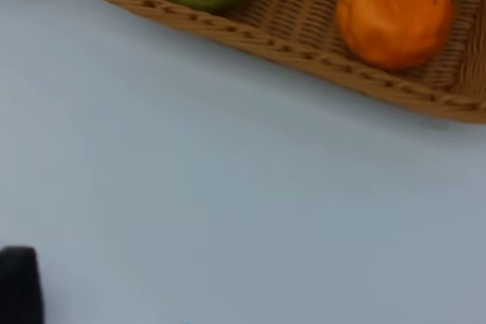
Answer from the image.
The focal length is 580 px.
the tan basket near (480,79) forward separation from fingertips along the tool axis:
10.3 in.
